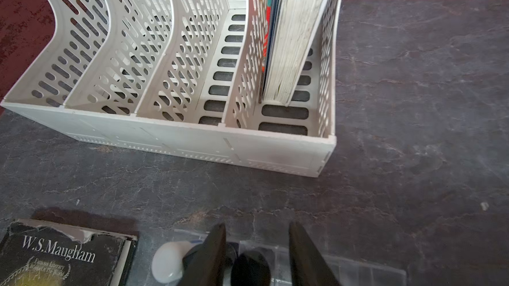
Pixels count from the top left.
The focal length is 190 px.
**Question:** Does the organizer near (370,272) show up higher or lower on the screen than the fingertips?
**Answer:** Lower

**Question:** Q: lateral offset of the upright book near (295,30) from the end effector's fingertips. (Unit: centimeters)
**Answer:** 3.1 centimeters to the right

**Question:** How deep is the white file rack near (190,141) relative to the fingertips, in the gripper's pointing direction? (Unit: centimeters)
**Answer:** Approx. 9.0 centimeters

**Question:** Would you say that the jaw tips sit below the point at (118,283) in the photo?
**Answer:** No

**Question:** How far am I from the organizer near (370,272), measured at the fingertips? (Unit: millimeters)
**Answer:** Approx. 140 millimeters

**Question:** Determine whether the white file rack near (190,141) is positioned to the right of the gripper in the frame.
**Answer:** No

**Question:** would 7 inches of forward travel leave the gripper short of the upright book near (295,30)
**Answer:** No

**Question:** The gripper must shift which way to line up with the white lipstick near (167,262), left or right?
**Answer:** Left

